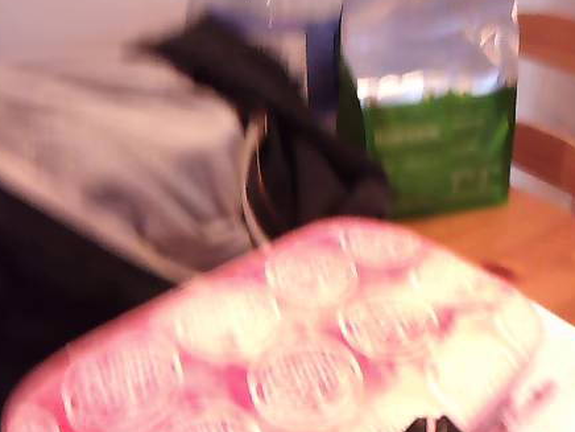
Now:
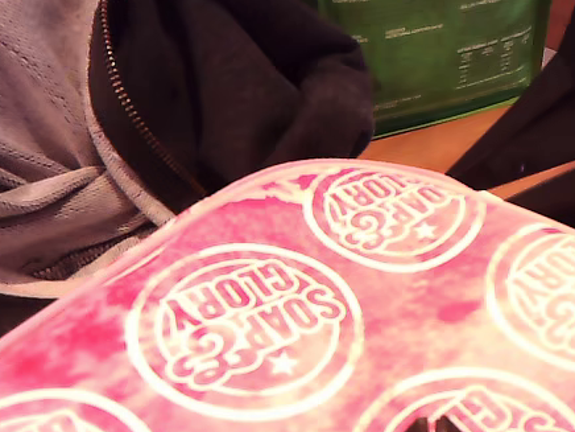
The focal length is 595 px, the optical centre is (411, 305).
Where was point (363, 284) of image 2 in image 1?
[357, 266]
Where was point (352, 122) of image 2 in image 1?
[376, 208]
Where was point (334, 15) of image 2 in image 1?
[375, 155]
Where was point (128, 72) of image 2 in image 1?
[264, 176]
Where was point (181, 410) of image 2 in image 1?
[282, 293]
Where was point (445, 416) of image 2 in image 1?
moved
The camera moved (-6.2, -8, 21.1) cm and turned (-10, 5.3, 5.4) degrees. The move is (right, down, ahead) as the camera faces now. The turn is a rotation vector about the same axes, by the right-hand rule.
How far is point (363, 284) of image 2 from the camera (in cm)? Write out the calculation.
In image 1: (357, 266)
Lens distortion: small
Without the rotation = (357, 266) rotated by (10, -5.3, -5.4) degrees = (290, 166)
Disparity in y = 166 − 284 = -118 px
Pixels from centre = 166 − 305 = -139 px
Depth = (focal length × move down − pixels from centre × move ahead) ÷ disparity = (595 × (-8) − (-139) × 21.1) ÷ (-118) = (-4760 − (-2932.9)) ÷ (-118) = -1827.1 ÷ (-118) = 15.5 cm
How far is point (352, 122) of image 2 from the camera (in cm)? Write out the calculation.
In image 1: (376, 208)
Lens distortion: small
Without the rotation = (376, 208) rotated by (10, -5.3, -5.4) degrees = (303, 102)
Disparity in x = 303 − 352 = -49 px
Pixels from centre = 303 − 411 = -108 px
Depth = (focal length × move right − pixels from centre × move ahead) ÷ disparity = (595 × (-6.2) − (-108) × 21.1) ÷ (-49) = (-3689 − (-2278.8)) ÷ (-49) = -1410.2 ÷ (-49) = 28.8 cm
